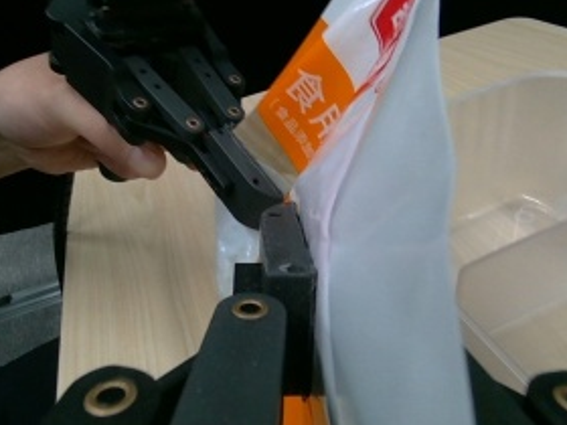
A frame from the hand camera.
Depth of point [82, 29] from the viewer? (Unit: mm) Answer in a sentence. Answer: The camera sees point [82, 29] at a depth of 181 mm.
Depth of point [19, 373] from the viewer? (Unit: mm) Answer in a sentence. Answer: The camera sees point [19, 373] at a depth of 343 mm.
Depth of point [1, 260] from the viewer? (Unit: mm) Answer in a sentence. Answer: The camera sees point [1, 260] at a depth of 1327 mm.
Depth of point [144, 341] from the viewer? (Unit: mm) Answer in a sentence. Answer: The camera sees point [144, 341] at a depth of 273 mm.
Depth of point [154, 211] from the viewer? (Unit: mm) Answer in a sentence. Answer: The camera sees point [154, 211] at a depth of 377 mm.
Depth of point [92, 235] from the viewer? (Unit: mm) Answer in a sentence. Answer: The camera sees point [92, 235] at a depth of 363 mm.
